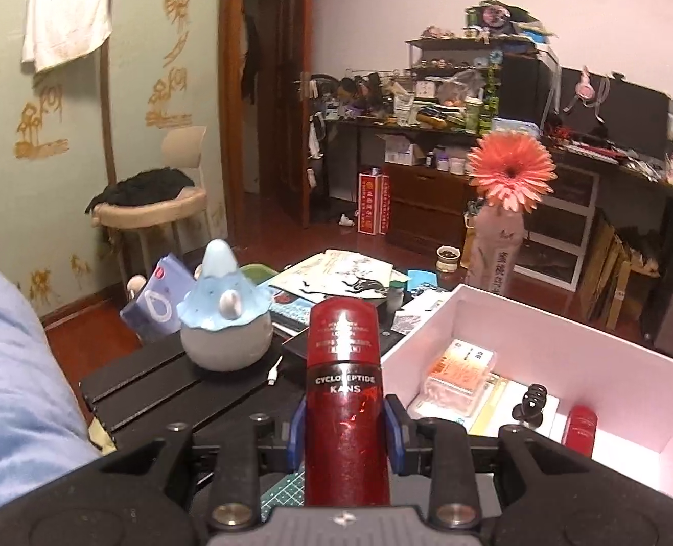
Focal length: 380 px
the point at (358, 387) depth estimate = 130 mm.
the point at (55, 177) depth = 1244 mm.
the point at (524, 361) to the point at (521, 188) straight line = 183 mm.
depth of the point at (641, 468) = 248 mm.
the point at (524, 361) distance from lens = 346 mm.
